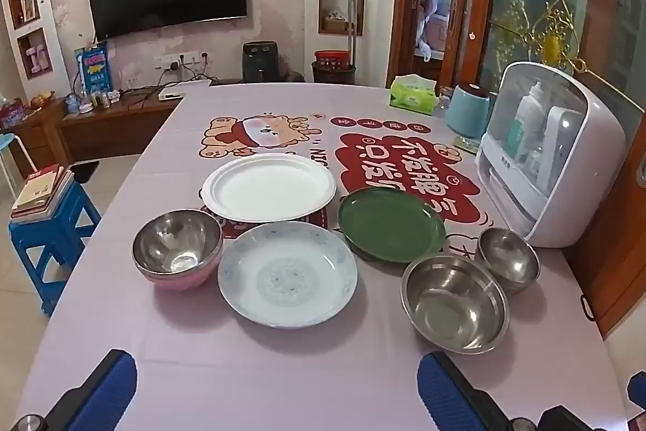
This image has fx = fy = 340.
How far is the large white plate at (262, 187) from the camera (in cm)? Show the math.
True span ≈ 22.7 cm
Edges: (202, 187), (335, 187)
Span in pixels = 335 − 202 = 133 px
Depth = focal length × true span ÷ span in pixels = 340 × 22.7 ÷ 133 = 58.0 cm
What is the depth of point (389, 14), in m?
1.53
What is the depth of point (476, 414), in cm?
7.1
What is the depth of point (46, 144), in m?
1.91
